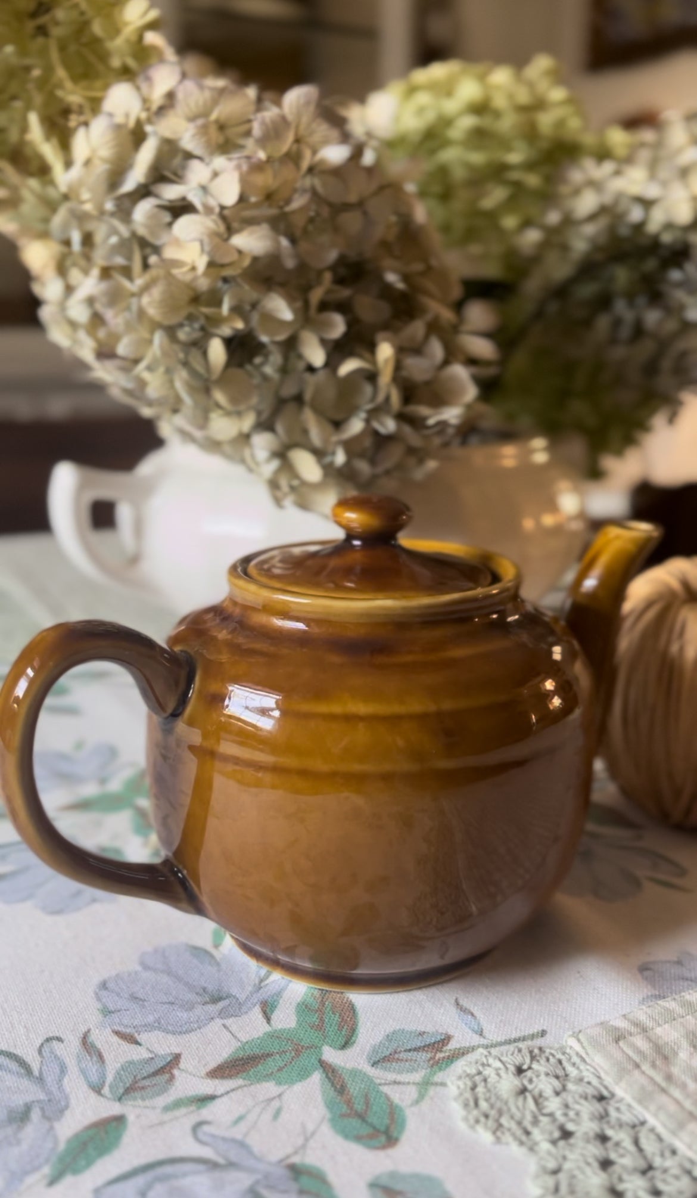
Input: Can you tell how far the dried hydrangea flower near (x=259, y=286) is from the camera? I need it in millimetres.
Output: 583
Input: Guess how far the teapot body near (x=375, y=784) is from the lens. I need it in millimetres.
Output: 471
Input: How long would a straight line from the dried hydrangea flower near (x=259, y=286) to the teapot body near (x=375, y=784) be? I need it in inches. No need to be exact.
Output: 8
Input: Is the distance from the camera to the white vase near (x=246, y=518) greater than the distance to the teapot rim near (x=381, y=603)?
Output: yep
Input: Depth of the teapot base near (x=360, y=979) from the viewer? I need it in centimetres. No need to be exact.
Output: 51
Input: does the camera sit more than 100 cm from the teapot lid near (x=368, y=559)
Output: nope
